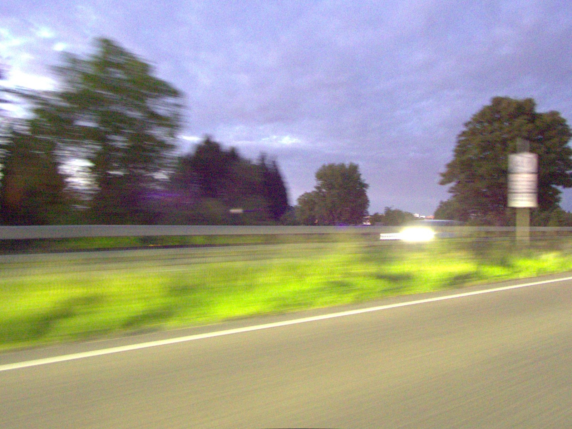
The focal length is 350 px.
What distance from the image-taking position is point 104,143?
18786 mm

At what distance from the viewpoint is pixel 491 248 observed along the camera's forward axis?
34.7 feet

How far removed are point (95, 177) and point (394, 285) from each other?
16473mm

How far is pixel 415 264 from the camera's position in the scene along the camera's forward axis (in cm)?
838

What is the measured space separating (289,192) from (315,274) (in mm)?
23449

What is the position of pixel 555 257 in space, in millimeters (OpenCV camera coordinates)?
(8301, 1277, 10439)

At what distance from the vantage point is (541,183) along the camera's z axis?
3506 centimetres

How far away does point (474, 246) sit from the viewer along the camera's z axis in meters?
12.0

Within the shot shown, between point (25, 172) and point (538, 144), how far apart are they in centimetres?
4093

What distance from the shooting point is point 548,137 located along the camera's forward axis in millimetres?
31199

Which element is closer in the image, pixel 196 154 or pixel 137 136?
pixel 137 136

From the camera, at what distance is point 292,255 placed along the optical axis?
7.47m

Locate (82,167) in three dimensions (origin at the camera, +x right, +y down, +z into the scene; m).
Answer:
(-10.04, -2.25, 17.95)

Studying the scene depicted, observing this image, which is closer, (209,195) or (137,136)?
(137,136)

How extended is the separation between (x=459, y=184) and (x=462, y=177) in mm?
1292

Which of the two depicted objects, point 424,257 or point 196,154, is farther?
point 196,154

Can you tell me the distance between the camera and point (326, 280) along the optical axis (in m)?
6.34

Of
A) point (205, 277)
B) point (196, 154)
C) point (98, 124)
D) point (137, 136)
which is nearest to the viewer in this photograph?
point (205, 277)

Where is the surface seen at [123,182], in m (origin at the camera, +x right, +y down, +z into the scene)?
(-9.68, -1.82, 21.48)

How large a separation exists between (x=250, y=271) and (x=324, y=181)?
65.4 meters

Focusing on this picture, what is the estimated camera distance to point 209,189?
87.4 feet

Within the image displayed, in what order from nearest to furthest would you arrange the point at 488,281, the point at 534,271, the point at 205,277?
the point at 205,277, the point at 488,281, the point at 534,271

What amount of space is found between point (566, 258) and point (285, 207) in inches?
853
